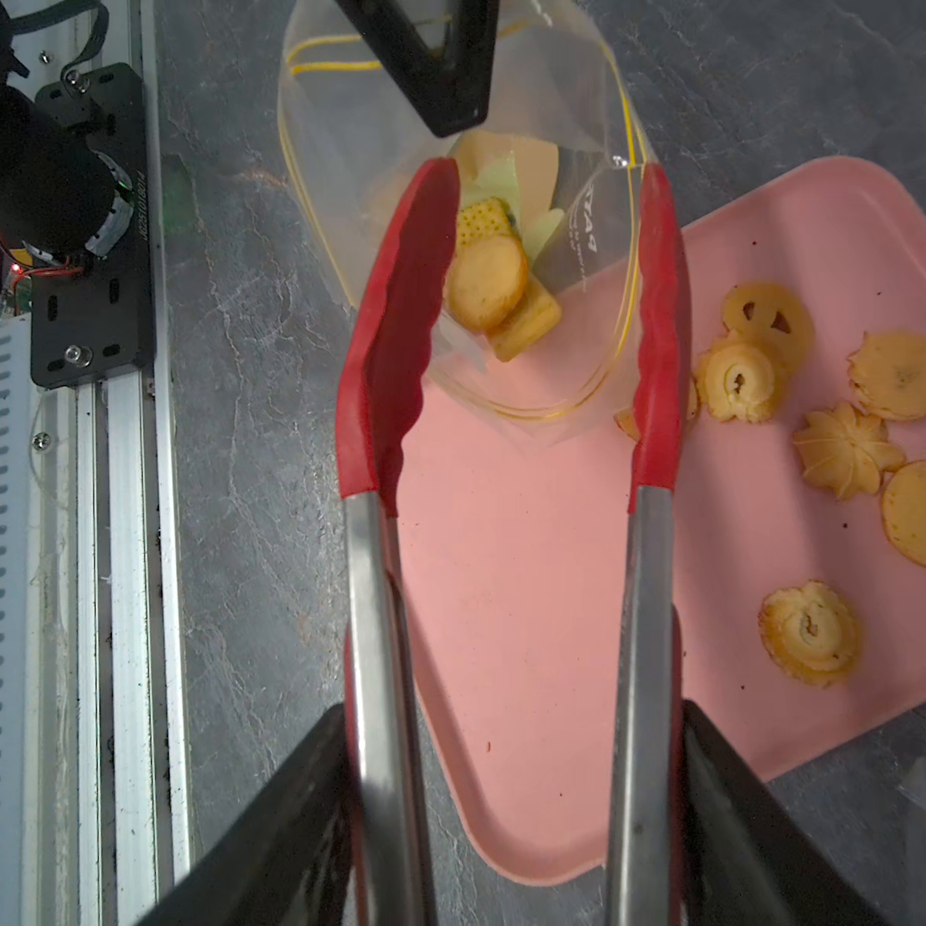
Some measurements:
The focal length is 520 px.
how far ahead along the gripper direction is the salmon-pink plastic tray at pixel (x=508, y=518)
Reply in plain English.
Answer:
Moving straight along its axis, the tool tip reaches the level of the salmon-pink plastic tray after 15.1 cm.
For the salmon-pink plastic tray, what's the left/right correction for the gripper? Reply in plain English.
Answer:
The horizontal offset in the image from the tool tip to the salmon-pink plastic tray is 0.5 cm left.
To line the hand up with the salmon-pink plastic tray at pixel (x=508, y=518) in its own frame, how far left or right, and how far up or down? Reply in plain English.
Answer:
Aligning the claw with the salmon-pink plastic tray at pixel (x=508, y=518) in the tool frame takes 0.5 cm left and 5.4 cm down.
